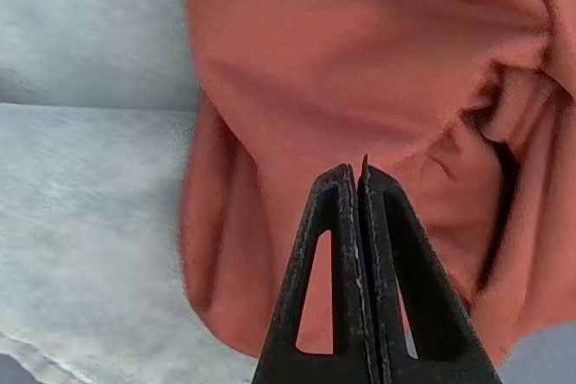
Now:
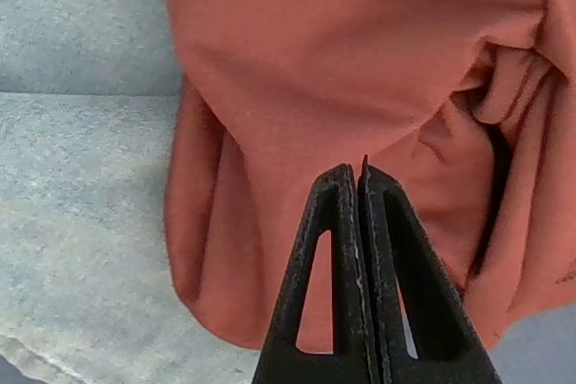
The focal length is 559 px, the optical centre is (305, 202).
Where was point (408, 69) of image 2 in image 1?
[418, 88]
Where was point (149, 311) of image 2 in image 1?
[161, 319]
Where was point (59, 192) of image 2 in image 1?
[77, 202]
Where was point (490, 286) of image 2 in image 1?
[496, 301]
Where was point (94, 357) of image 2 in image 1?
[106, 364]
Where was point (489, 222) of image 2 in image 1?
[496, 237]
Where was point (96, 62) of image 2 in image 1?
[115, 77]
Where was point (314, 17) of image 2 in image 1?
[328, 37]
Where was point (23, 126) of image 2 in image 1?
[45, 137]
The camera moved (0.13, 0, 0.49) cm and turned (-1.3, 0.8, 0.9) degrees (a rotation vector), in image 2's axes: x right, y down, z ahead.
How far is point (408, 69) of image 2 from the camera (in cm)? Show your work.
Match in image 1: (418, 88)
Lens distortion: small
With the camera's turn undone = (418, 88) rotated by (1.3, -0.8, -0.9) degrees = (409, 73)
Parallax in y = 73 - 69 = 4 px, too small to triangulate
Depth: about 17.6 cm
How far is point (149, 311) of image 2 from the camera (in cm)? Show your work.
Match in image 1: (161, 319)
Lens distortion: small
With the camera's turn undone = (161, 319) rotated by (1.3, -0.8, -0.9) degrees = (155, 309)
Parallax in x = 155 - 149 = 6 px, too small to triangulate
Depth: about 22.7 cm
